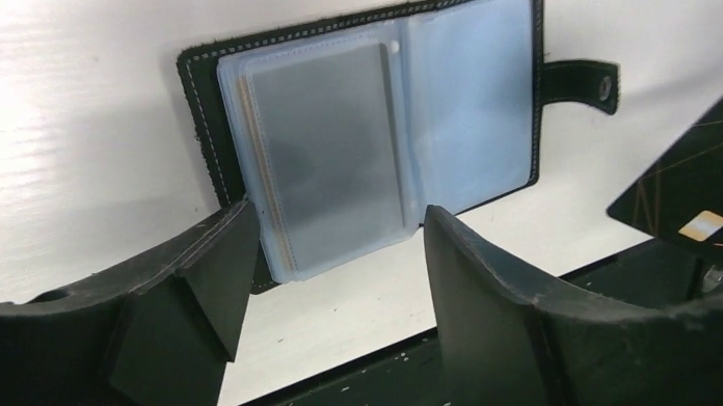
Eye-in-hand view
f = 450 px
Tell me the distance from the viewpoint to the black credit card. Answer in millimeters. Answer in JSON.
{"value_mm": 137}
Which direction and how far sideways to align the fingertips with the black credit card, in millimeters? Answer in JSON. Positive means right.
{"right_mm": 113}
